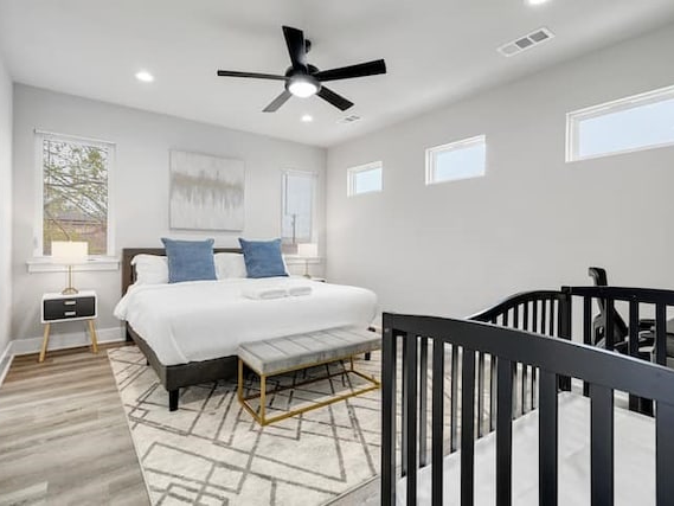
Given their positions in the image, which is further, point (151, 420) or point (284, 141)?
point (284, 141)

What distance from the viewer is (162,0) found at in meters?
2.33

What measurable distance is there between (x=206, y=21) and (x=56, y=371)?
319 centimetres

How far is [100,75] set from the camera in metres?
3.35

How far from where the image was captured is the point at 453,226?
4005mm

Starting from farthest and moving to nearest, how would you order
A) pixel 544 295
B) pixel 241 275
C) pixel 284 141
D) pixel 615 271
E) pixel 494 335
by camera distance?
pixel 284 141 > pixel 241 275 > pixel 615 271 > pixel 544 295 > pixel 494 335

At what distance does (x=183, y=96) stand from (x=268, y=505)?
3.82 metres

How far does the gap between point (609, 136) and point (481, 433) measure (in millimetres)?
2768

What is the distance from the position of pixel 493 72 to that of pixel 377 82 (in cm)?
104

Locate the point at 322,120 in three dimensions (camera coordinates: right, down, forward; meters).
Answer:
(-0.18, -1.68, 4.55)

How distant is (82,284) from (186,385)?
240 cm

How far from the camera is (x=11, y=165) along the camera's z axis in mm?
3501

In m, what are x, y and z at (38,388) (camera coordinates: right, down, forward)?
(-2.37, 1.07, 2.80)

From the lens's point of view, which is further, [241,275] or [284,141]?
[284,141]

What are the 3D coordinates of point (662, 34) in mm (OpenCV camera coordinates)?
(2295, -1538, 2601)

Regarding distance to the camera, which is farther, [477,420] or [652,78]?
[652,78]

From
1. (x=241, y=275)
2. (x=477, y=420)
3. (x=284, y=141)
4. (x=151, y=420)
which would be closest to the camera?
(x=477, y=420)

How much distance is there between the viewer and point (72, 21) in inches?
101

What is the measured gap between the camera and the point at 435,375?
92cm

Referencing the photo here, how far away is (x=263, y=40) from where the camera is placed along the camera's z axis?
2.80 meters

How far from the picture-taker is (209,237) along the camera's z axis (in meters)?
4.78

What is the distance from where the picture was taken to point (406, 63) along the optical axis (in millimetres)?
3143

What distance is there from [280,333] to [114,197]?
2816mm
